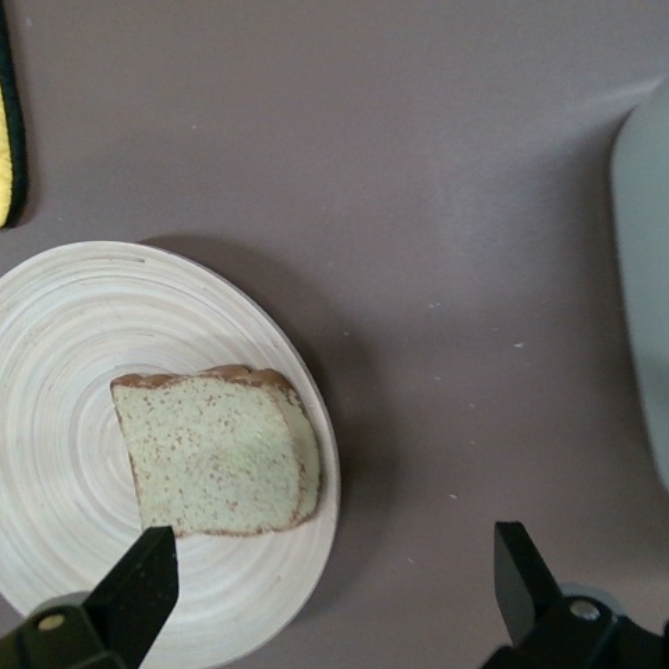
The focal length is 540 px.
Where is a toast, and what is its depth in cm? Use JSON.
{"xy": [215, 448], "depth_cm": 35.1}
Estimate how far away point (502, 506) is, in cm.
35.2
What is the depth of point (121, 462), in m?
0.396
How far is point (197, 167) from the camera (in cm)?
36.7
